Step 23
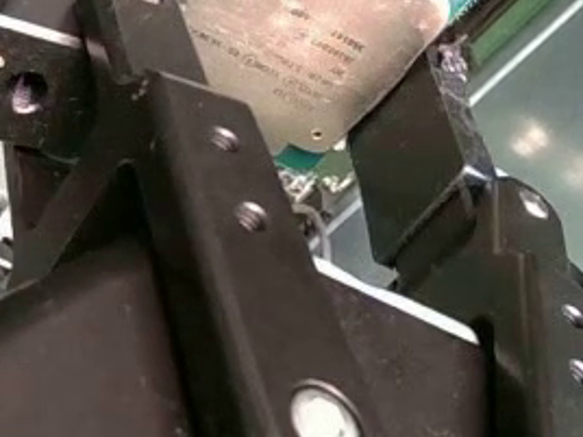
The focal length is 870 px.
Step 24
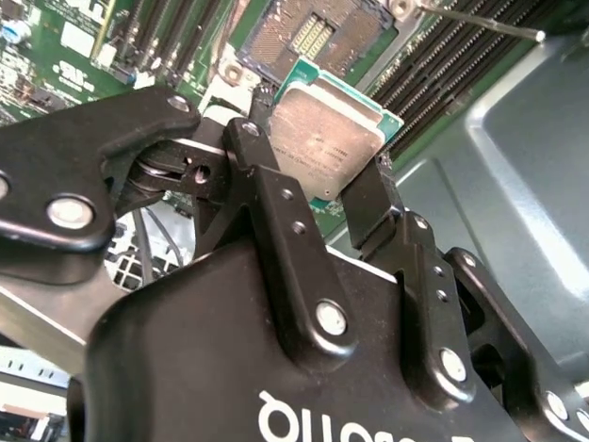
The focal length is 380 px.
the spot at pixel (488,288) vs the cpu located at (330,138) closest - the spot at pixel (488,288)
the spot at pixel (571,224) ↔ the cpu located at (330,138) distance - 0.09 m
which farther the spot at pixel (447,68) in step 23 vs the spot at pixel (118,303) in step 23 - the spot at pixel (447,68) in step 23
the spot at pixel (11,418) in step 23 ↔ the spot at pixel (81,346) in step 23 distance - 0.01 m
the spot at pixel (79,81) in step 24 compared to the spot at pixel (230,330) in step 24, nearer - the spot at pixel (230,330) in step 24
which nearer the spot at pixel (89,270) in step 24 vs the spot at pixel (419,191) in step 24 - the spot at pixel (89,270) in step 24
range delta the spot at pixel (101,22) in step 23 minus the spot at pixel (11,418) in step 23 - 0.04 m
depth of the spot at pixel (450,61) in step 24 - 0.19 m
